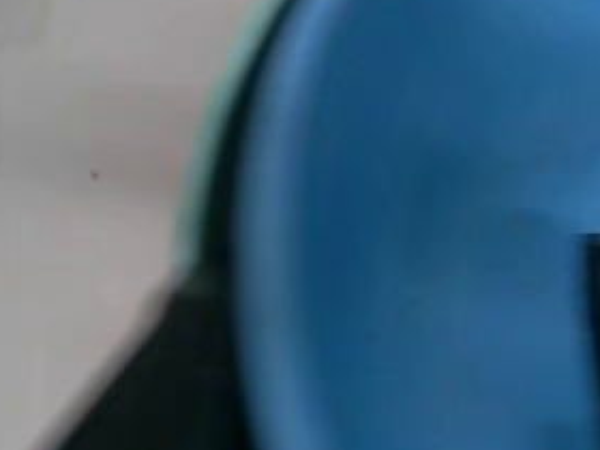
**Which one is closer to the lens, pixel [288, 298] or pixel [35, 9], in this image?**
pixel [288, 298]

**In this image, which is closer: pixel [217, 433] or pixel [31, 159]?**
pixel [217, 433]

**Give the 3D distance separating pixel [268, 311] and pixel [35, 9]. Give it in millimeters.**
120 millimeters

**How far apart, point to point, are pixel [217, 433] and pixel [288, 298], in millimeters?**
14 millimeters

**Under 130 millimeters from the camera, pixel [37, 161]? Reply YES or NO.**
NO

